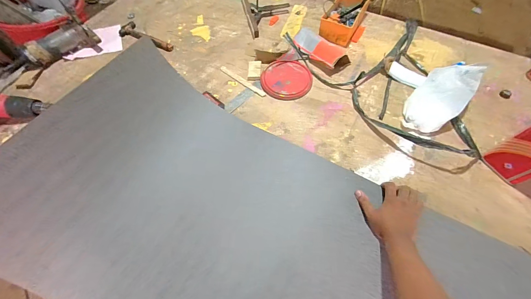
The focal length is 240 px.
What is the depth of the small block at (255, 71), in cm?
86.9
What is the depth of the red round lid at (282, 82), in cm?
83.9
